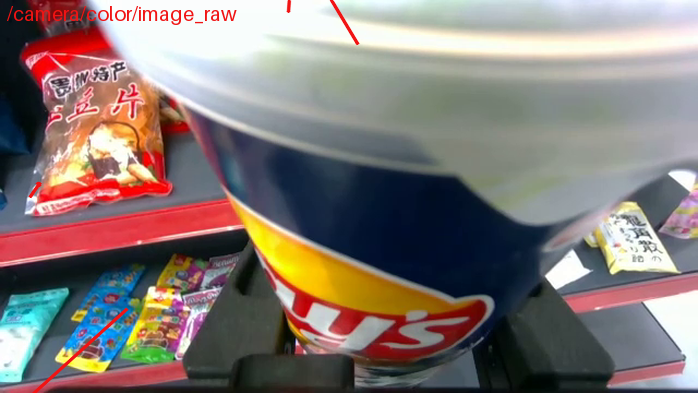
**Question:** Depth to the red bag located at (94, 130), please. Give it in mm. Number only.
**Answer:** 448

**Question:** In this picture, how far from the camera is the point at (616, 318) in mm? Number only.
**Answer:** 1116

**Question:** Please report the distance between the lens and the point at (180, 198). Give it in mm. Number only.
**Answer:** 435

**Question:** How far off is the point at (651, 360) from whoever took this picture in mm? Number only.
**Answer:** 1011

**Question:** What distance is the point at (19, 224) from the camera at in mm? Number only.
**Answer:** 444

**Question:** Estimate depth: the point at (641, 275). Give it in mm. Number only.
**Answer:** 742

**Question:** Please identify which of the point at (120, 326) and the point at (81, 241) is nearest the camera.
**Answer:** point at (81, 241)

